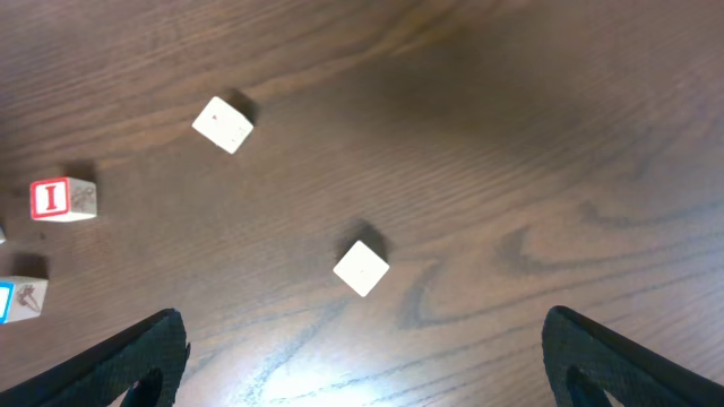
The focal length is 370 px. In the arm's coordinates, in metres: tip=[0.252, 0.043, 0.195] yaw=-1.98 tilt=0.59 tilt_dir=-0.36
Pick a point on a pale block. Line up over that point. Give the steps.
Pale block: at (360, 269)
Where the gripper would land: (367, 288)
Error right in the image ≈ -0.006 m
Error up in the image ≈ 0.014 m
Image right, in the arm's axes = (cos(yaw), sin(yaw)) = (cos(-1.98), sin(-1.98)) = (-0.398, -0.917)
Image up, in the arm's axes = (-sin(yaw), cos(yaw)) = (0.917, -0.398)
Move = error right × image right + error up × image up = -0.006 × (-0.398, -0.917) + 0.014 × (0.917, -0.398) = (0.015, 0.000) m
Target = tip + move = (0.252, 0.043) + (0.015, 0.000) = (0.267, 0.043) m
Length of the move = √(0.015² + 0.000²) = 0.015 m
Lined up to begin with (within 0.02 m)? 0.015 < 0.02, so yes
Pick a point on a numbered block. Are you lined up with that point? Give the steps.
Numbered block: at (63, 197)
Where the gripper would land: (367, 288)
Error right in the image ≈ -0.236 m
Error up in the image ≈ 0.066 m
Image right, in the arm's axes = (cos(yaw), sin(yaw)) = (cos(-1.98), sin(-1.98)) = (-0.398, -0.917)
Image up, in the arm's axes = (-sin(yaw), cos(yaw)) = (0.917, -0.398)
Move = error right × image right + error up × image up = -0.236 × (-0.398, -0.917) + 0.066 × (0.917, -0.398) = (0.154, 0.190) m
Target = tip + move = (0.252, 0.043) + (0.154, 0.190) = (0.406, 0.233) m
Length of the move = √(0.154² + 0.190²) = 0.245 m
Lined up (within 0.02 m)? 0.245 ≥ 0.02, so no
